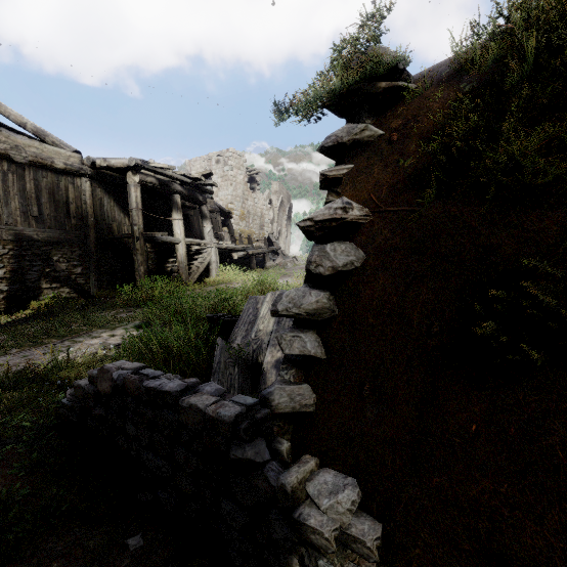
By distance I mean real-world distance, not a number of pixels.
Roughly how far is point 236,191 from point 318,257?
1127 inches

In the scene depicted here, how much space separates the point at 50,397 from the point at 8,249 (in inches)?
320

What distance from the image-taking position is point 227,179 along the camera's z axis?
1117 inches

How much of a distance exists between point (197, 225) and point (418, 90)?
18011 mm

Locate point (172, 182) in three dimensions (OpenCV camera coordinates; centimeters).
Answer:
(-460, -417, 1342)

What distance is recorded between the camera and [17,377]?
14.5ft

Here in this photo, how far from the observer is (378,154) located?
6.21ft

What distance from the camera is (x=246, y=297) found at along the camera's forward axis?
9841 millimetres

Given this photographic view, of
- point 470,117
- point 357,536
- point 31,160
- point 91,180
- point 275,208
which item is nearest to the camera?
point 357,536

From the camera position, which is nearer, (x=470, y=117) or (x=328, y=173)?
(x=470, y=117)

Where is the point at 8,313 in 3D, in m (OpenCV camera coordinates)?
(-7.84, 0.86, 9.27)

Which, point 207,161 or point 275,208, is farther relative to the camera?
point 275,208

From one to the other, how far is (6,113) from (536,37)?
17.5 m

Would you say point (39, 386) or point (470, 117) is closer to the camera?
point (470, 117)

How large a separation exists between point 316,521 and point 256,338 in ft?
11.3

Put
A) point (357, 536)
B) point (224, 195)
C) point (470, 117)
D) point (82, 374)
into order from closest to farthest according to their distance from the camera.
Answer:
point (357, 536)
point (470, 117)
point (82, 374)
point (224, 195)

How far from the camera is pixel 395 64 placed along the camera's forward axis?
179cm

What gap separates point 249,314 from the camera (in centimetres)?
560

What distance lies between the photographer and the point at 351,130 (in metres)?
1.93

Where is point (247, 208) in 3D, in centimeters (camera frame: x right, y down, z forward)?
(-339, -698, 3019)

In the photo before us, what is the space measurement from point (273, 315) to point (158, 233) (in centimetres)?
1086

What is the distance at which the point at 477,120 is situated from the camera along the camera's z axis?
1552 mm

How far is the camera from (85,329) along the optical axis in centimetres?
700
